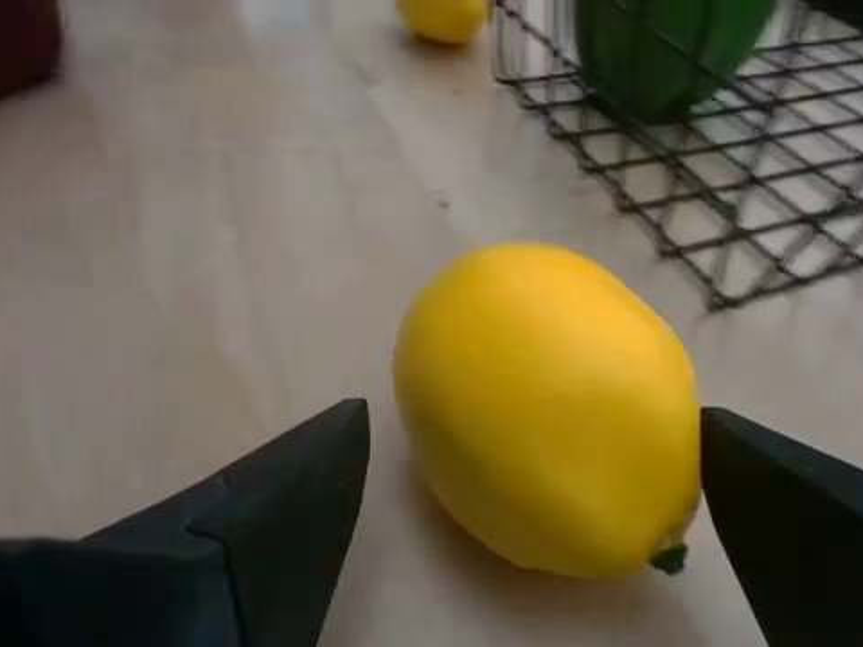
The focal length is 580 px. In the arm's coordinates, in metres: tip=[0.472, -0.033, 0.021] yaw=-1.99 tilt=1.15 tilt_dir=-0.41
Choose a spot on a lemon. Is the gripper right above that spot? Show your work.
Lemon: at (543, 369)
Going straight down, the gripper lands at: (541, 427)
Gap right in the picture: about -0.001 m
Gap up in the picture: about -0.003 m
Picture right, in the arm's axes = (cos(yaw), sin(yaw)) = (cos(-1.99), sin(-1.99)) = (-0.407, -0.913)
Picture up, in the arm's axes = (-sin(yaw), cos(yaw)) = (0.913, -0.407)
Move = gap right * picture right + gap up * picture up = -0.001 * (-0.407, -0.913) + (-0.003) * (0.913, -0.407) = (-0.002, 0.002) m
Goal = tip + move = (0.472, -0.033) + (-0.002, 0.002) = (0.470, -0.031) m
Distance to move = sqrt((-0.002)^2 + 0.002^2) = 0.003 m
Lined up (within 0.02 m)? 0.003 < 0.02, so yes
